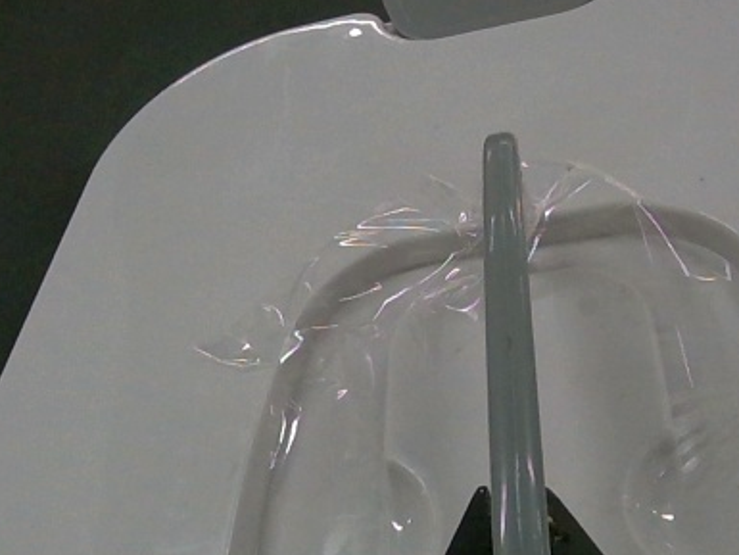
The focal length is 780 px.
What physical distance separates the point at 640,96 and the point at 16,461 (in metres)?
0.155

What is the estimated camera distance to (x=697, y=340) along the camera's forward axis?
0.132 m

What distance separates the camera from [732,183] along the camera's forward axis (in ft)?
0.490

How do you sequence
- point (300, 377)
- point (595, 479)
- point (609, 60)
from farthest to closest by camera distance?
1. point (609, 60)
2. point (300, 377)
3. point (595, 479)

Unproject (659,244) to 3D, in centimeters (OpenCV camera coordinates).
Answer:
(5.7, -0.6, 14.8)

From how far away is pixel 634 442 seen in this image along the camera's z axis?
0.124 m

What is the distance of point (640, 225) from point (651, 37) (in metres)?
0.059

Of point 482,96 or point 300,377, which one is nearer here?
point 300,377

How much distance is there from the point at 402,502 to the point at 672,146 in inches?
3.69

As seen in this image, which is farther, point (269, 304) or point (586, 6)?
point (586, 6)

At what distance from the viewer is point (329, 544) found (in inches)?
5.09

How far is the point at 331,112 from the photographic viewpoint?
202 mm

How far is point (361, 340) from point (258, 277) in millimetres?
31

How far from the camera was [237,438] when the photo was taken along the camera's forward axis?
0.485 feet

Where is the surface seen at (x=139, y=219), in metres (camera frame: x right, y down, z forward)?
(-0.057, -0.014, 0.202)

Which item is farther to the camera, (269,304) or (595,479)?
(269,304)

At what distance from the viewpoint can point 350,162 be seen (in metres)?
0.188

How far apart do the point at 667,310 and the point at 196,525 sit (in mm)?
94

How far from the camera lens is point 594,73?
0.602ft

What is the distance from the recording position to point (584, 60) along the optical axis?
18.8cm

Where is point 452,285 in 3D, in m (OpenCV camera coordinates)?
(0.017, 0.002, 0.160)

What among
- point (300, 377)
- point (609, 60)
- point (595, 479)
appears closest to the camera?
point (595, 479)
